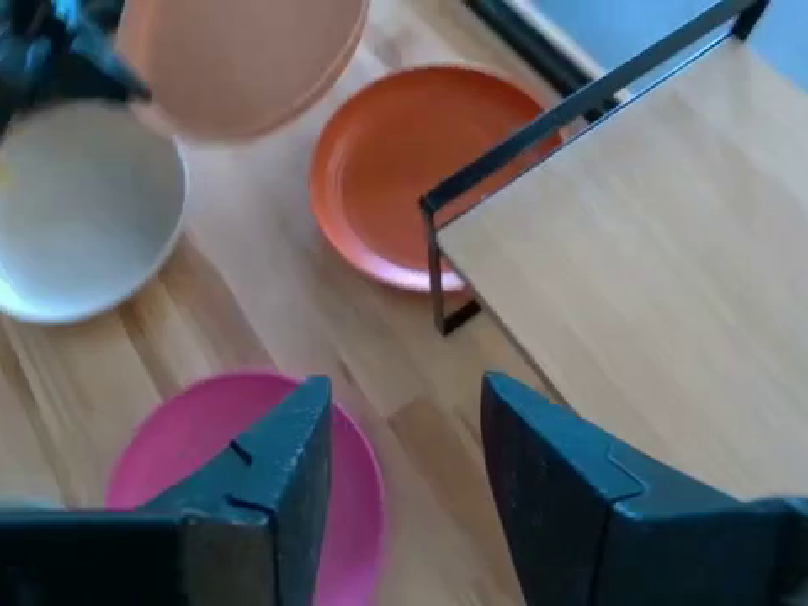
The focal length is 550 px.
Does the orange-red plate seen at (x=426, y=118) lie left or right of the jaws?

right

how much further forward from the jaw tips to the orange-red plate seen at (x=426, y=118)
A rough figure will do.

39 cm

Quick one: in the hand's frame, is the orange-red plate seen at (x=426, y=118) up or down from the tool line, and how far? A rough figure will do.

4 cm up

